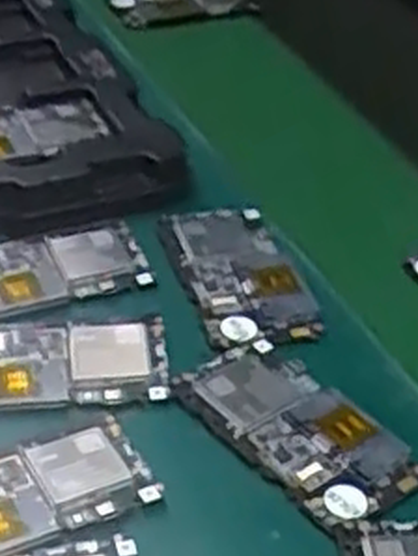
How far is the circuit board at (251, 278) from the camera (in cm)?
62.6
